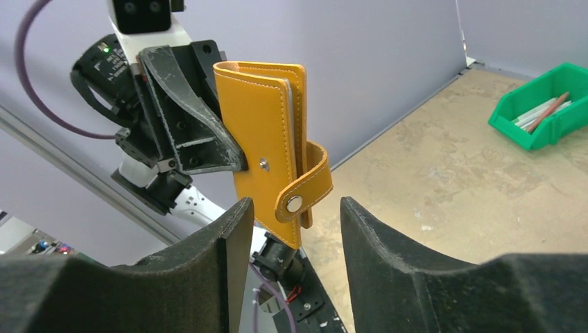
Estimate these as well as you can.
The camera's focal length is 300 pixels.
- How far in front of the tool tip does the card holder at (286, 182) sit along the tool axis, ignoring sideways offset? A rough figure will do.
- 2 cm
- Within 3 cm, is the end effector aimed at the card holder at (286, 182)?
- Yes
